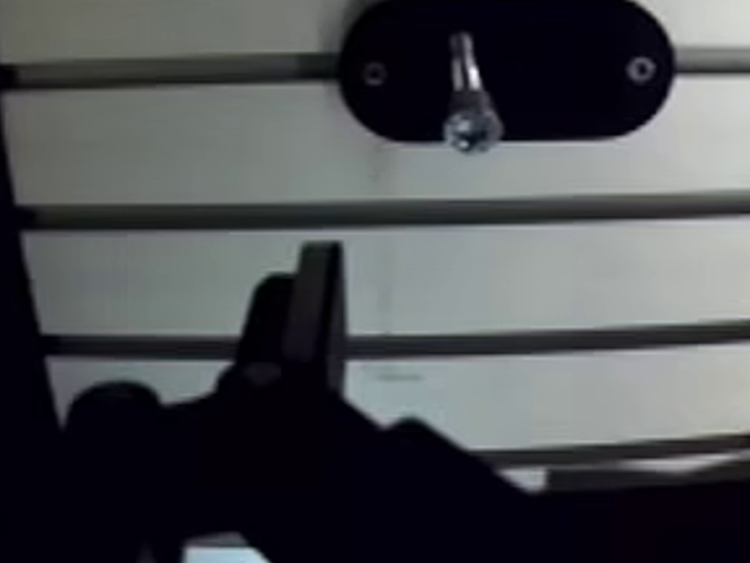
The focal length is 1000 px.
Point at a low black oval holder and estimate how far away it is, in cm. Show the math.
Position in the image: (566, 50)
Edges: (339, 67), (675, 67)
Apparent size = 675 - 339 = 336 px
Actual size ≈ 10.4 cm
Distance = focal length * actual size / apparent size = 1000 * 10.4 / 336 = 31.0 cm
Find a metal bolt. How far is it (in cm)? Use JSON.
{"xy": [475, 123], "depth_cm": 26.2}
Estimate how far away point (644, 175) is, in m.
0.325
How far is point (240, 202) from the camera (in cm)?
32.7
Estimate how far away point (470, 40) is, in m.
0.297
